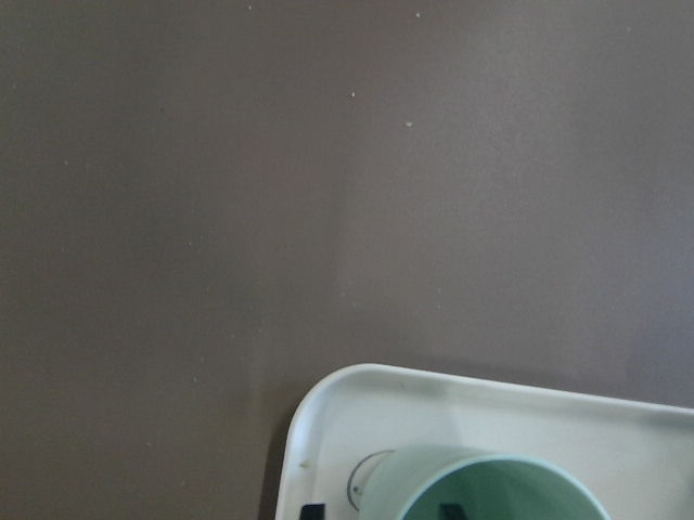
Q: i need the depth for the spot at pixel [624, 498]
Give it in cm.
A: Approx. 23.6 centimeters
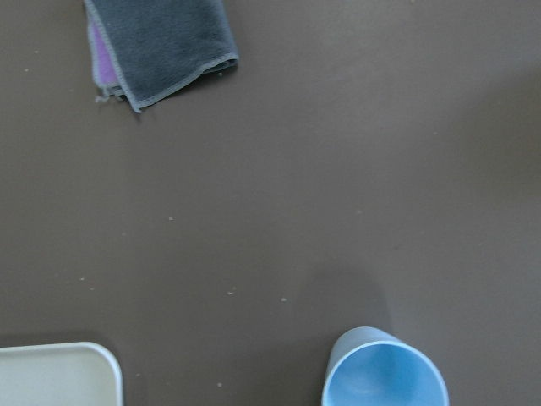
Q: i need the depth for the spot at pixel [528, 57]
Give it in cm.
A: Approx. 33.1 centimeters
